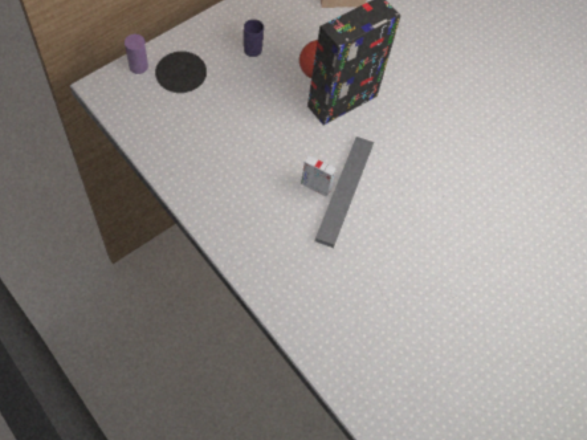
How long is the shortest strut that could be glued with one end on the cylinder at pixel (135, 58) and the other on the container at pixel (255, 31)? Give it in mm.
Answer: 167 mm.
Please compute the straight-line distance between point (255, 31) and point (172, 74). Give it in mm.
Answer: 161 mm.
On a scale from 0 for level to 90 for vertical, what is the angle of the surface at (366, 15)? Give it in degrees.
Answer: 0 degrees.
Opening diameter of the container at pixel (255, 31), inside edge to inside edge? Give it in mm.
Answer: 32 mm.
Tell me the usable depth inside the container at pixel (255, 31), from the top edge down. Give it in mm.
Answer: 55 mm.
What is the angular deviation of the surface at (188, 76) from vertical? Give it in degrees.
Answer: 90 degrees.
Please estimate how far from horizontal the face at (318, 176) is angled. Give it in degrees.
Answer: 89 degrees.
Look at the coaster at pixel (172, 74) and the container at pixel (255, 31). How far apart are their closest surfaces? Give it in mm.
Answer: 73 mm.
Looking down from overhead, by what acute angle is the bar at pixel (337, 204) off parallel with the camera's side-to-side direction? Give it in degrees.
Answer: 70 degrees.
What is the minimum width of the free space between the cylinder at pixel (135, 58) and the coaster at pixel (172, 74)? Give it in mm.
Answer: 14 mm.
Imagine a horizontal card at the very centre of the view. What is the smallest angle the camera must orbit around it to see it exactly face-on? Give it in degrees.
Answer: 28 degrees.
